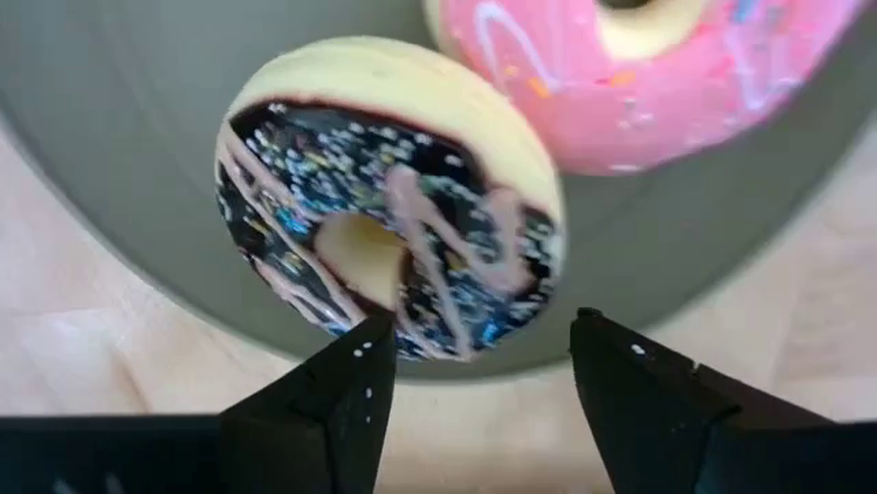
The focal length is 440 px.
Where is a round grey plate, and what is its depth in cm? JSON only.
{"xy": [125, 206], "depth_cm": 11.7}
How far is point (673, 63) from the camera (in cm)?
8.7
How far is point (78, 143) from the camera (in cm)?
11.0
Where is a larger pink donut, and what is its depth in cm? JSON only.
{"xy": [658, 69], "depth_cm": 8.7}
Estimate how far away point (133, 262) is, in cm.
12.2
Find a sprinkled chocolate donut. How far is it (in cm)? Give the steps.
Position in the image: (391, 199)
Opposite edges: (216, 137), (564, 253)
Apparent size = sqrt((564 - 216)^2 + (253 - 137)^2) = 367 px
True size ≈ 7.5 cm
Depth = focal length * true size / apparent size = 440 * 7.5 / 367 = 9.0 cm
